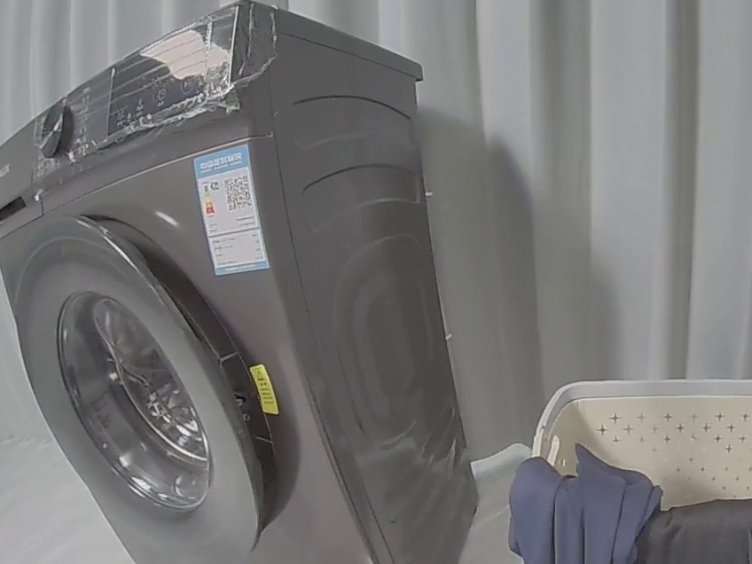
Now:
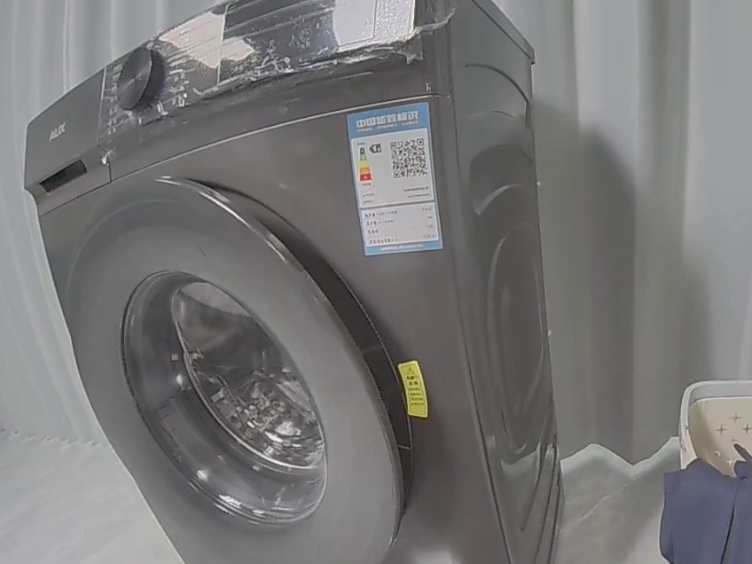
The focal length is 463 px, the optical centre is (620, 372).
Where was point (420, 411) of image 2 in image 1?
[272, 408]
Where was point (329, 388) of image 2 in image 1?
[196, 389]
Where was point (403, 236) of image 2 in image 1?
[241, 258]
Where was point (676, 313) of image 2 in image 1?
[586, 315]
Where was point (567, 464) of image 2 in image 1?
[484, 463]
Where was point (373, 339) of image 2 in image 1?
[230, 347]
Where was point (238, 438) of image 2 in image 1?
[157, 430]
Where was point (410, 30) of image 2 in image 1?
[228, 85]
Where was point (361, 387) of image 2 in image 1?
[210, 388]
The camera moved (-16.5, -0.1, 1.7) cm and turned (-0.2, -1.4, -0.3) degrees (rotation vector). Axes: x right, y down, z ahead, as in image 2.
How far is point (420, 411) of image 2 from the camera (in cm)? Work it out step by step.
Match in image 1: (272, 408)
Lens distortion: too large to triangulate
Depth by eye ≈ 39.7 cm
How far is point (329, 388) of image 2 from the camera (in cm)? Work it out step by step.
Match in image 1: (196, 389)
Lens distortion: too large to triangulate
Depth by eye ≈ 34.4 cm
